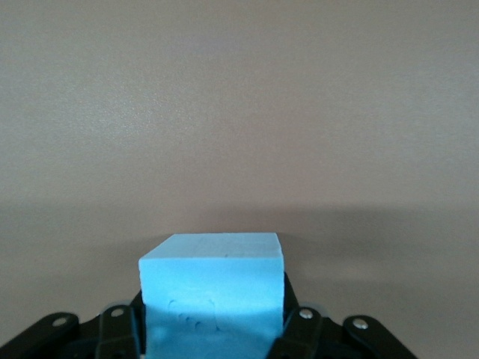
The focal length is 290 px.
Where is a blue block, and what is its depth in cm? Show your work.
Position in the image: (213, 287)
Edge pixels: (143, 296), (283, 296)
Span in the image = 283 - 143 = 140 px
Real span ≈ 5.7 cm
Distance = focal length * real span / span in the image = 290 * 5.7 / 140 = 11.8 cm
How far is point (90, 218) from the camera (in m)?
0.176
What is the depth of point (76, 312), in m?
0.179
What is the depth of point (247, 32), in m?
0.172
